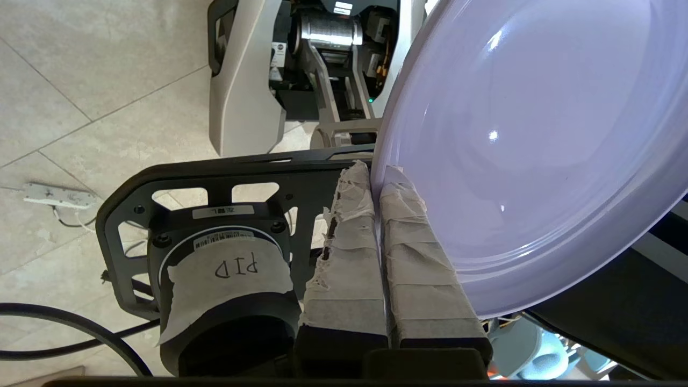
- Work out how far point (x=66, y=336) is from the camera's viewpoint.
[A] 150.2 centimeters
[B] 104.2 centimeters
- A
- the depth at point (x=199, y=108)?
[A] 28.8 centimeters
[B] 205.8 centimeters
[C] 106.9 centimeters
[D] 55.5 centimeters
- C
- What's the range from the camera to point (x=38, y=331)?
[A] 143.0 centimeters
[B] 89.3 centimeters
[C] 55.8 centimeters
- A
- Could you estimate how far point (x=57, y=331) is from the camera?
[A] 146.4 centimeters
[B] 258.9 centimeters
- A
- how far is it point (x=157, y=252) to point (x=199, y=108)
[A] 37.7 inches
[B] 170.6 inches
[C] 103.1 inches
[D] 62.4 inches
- A
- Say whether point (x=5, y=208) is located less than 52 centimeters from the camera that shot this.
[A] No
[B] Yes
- A
